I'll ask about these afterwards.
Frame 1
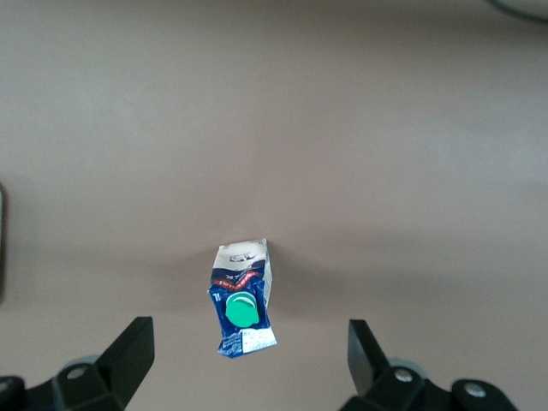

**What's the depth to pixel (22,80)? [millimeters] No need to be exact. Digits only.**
484

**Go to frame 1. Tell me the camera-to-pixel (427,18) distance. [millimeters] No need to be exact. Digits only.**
490

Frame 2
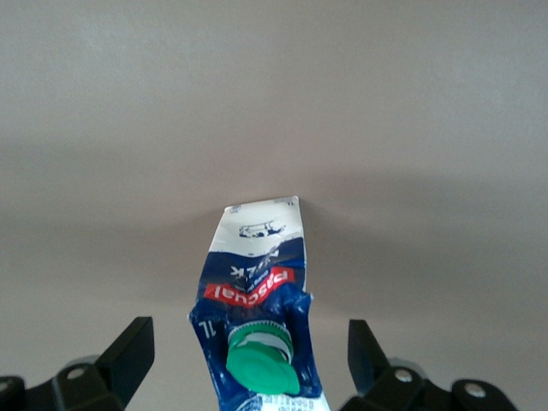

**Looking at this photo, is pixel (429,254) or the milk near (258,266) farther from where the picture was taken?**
pixel (429,254)

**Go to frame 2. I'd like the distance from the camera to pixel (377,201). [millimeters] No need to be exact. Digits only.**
332

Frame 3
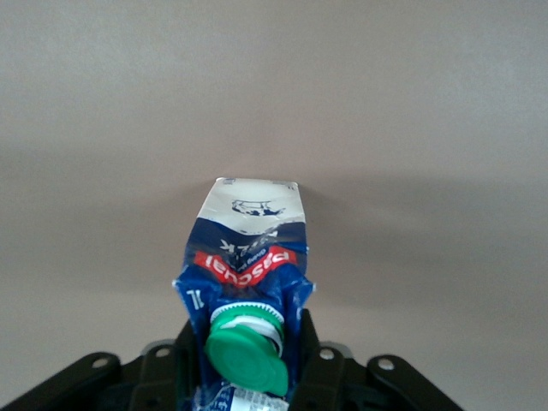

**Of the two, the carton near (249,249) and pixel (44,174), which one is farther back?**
pixel (44,174)

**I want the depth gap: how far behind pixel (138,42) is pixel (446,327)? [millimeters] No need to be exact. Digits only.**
72

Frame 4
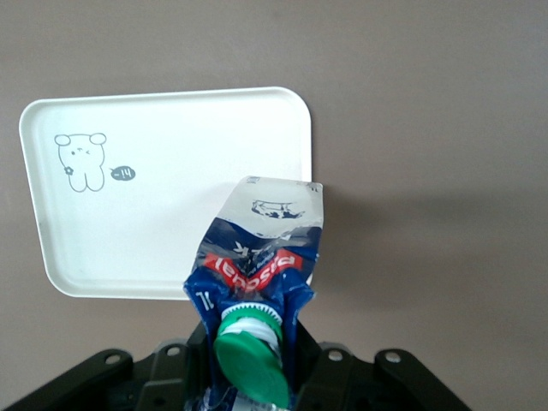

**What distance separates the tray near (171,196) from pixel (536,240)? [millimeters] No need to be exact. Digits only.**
382

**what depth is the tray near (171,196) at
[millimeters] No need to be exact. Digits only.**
366

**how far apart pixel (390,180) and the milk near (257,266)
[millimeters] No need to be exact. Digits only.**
239

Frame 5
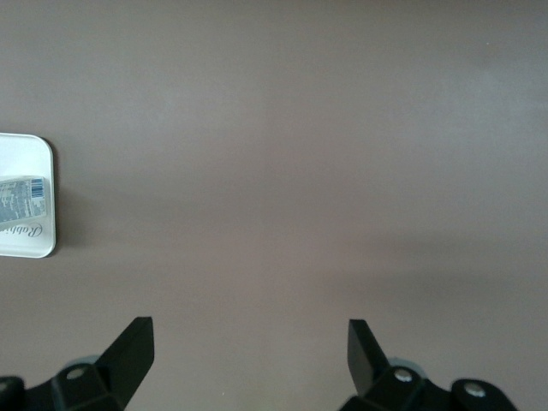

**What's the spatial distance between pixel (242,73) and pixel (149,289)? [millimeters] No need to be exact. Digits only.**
426

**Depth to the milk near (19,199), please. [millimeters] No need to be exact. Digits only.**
542

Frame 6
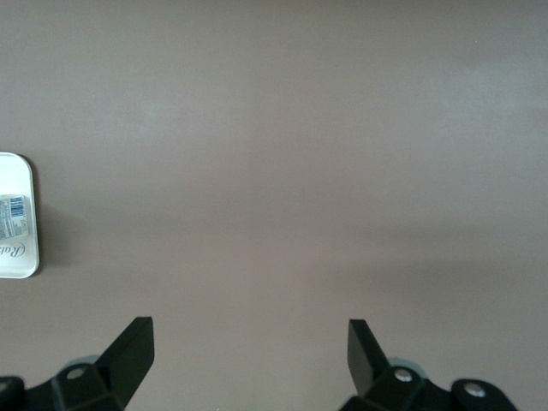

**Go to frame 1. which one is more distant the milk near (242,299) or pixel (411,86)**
pixel (411,86)

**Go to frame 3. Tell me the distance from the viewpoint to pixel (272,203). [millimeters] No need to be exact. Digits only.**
240

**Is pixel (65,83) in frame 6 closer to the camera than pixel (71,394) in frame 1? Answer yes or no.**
No

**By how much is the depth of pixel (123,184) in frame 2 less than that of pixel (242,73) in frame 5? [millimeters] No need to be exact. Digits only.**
221

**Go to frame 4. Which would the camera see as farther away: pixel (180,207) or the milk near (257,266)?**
pixel (180,207)

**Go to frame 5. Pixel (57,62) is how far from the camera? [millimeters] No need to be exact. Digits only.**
559

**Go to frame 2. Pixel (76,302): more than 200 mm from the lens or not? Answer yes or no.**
Yes

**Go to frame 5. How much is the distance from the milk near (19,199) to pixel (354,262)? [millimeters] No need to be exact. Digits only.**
579

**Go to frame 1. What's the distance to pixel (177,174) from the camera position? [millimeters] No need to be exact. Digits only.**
509

